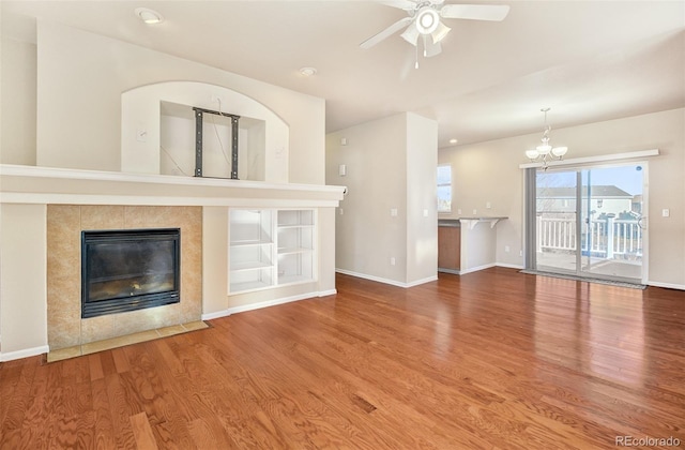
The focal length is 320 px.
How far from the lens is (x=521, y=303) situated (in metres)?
4.15

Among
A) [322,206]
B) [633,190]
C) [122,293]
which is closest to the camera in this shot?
[122,293]

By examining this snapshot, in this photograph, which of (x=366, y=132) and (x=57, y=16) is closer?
(x=57, y=16)

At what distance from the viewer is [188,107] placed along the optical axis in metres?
3.43

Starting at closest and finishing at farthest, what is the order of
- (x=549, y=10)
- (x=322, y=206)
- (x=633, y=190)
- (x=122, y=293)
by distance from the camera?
(x=549, y=10), (x=122, y=293), (x=322, y=206), (x=633, y=190)

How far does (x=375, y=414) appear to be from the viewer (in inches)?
74.1

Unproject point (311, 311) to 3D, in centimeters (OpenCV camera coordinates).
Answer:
(-36, 102, 383)

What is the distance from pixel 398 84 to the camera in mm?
3906

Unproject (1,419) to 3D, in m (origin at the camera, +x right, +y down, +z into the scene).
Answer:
(-1.90, 1.08, 1.80)

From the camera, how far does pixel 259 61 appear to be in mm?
3363

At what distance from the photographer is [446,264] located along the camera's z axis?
20.9 ft

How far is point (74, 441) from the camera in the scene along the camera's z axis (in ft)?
5.39

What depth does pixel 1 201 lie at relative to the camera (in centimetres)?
245

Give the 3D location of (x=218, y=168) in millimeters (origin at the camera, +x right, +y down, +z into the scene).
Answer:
(-1462, -665, 3830)

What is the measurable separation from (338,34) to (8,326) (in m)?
3.58

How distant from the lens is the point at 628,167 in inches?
210

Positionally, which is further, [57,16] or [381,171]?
[381,171]

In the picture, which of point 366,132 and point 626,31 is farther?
point 366,132

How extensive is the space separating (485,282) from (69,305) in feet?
17.9

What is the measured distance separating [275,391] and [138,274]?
77.9 inches

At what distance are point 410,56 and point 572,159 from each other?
4406 mm

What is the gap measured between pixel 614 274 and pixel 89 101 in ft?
25.3

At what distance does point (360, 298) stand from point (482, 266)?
356 cm
